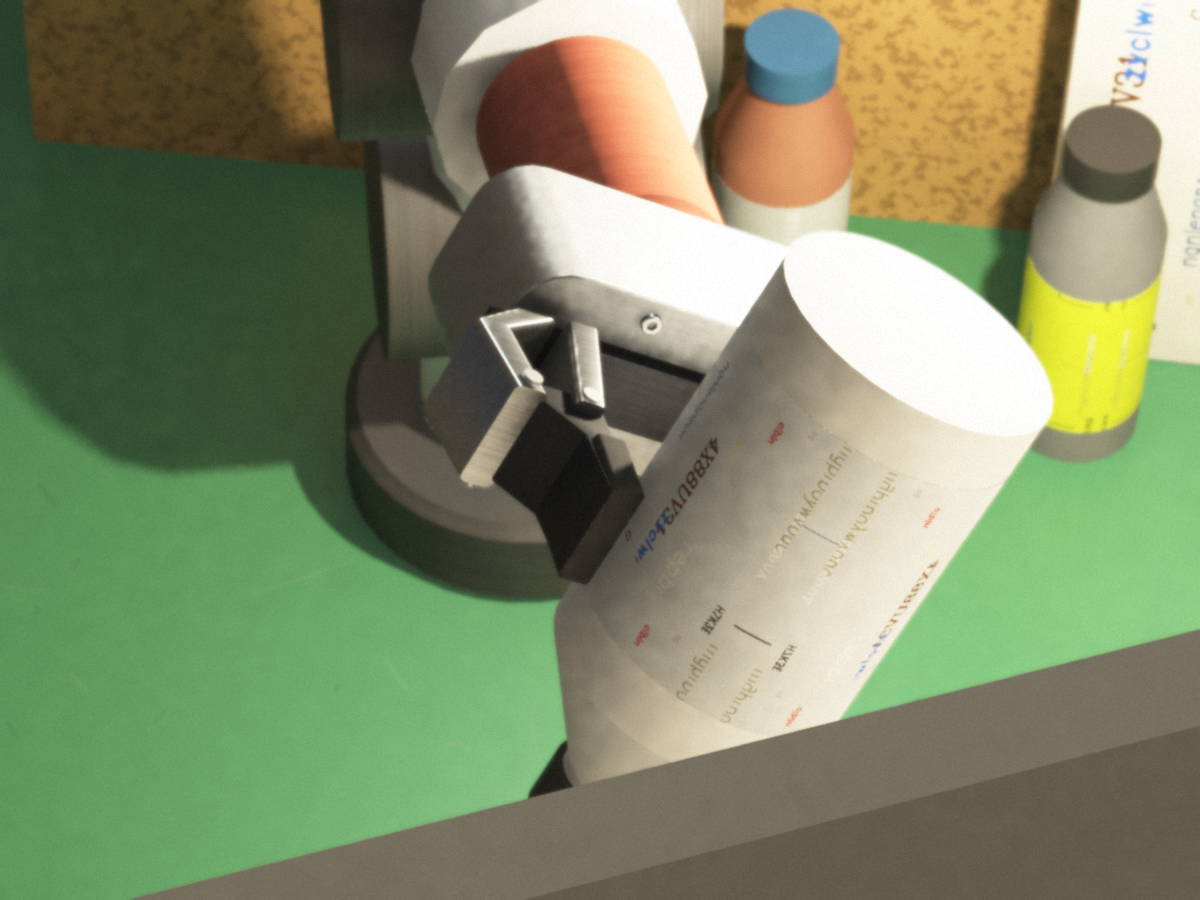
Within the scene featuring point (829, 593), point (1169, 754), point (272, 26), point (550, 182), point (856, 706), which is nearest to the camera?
point (1169, 754)

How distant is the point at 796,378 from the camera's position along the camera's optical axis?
3.283ft

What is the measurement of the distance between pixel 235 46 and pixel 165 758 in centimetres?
26.4

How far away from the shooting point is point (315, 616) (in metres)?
1.532

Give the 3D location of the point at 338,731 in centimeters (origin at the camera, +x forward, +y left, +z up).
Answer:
(150.2, 8.1, -8.7)

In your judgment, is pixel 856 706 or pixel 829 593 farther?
pixel 856 706

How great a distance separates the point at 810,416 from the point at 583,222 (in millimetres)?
117

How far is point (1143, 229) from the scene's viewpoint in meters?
1.513

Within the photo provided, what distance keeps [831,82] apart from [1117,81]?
89 millimetres

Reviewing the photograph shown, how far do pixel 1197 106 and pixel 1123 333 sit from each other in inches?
2.97

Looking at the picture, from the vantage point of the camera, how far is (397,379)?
61.10 inches

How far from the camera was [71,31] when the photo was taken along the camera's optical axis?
1625 millimetres

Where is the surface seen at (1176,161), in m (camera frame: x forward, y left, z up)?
(1.544, -0.183, 0.092)

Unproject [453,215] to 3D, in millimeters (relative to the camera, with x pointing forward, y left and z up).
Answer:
(1438, 43, 69)

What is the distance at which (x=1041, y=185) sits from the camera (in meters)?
1.635

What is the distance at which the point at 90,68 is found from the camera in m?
1.638

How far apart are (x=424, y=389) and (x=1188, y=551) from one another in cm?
25.1

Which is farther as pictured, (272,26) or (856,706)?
(272,26)

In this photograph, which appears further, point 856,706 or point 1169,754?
point 856,706

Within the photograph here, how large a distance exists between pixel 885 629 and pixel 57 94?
68.2 centimetres

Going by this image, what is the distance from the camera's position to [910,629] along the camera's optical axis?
1536mm

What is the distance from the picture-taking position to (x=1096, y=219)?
1.507 meters

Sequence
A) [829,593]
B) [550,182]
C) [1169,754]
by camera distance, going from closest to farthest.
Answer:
[1169,754], [829,593], [550,182]
